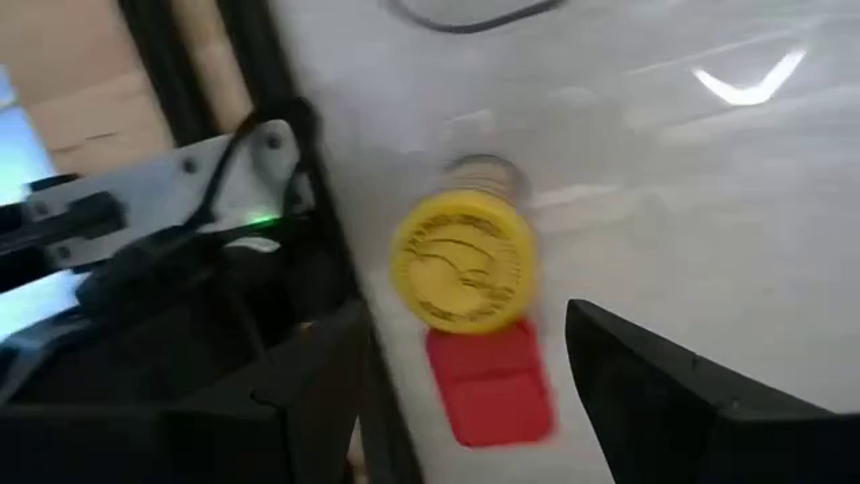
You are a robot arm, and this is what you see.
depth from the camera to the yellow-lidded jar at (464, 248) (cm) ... 15.7
